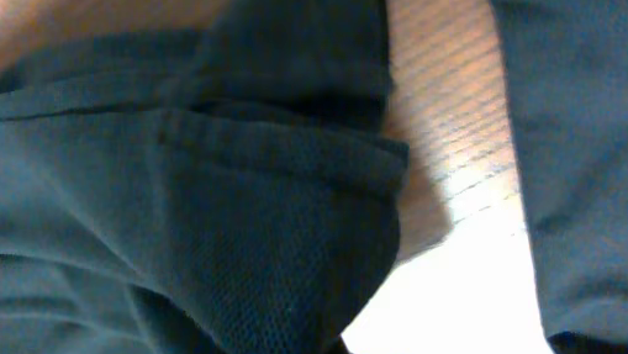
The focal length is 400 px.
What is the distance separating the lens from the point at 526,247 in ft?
0.540

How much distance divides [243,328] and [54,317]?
0.196 metres

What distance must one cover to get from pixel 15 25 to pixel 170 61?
0.076 m

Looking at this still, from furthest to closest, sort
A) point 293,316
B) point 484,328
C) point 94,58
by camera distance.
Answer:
point 484,328 > point 94,58 > point 293,316

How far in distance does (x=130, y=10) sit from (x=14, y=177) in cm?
10.3

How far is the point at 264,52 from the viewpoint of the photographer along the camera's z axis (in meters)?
0.148

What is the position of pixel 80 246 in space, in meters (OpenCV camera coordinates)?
(-0.114, 0.034, 0.188)

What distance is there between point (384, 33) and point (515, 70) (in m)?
0.046

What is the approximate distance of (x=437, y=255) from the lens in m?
0.173

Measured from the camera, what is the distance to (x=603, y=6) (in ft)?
0.407

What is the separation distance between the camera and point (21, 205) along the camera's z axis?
0.632ft

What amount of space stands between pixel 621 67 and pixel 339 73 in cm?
8.9

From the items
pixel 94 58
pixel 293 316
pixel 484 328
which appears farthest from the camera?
pixel 484 328

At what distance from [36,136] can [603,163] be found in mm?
225

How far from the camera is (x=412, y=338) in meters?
0.192

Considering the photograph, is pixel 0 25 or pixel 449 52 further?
pixel 0 25

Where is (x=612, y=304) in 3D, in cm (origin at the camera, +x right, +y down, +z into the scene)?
(11.7, 5.0, 16.5)

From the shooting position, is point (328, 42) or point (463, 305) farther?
point (463, 305)

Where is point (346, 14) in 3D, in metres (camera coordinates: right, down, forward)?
(0.011, -0.057, 0.140)

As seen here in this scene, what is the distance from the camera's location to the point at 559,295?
6.59 inches

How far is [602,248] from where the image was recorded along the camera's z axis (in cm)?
15.6

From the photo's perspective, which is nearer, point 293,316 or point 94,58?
point 293,316

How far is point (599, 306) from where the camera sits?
0.545 ft
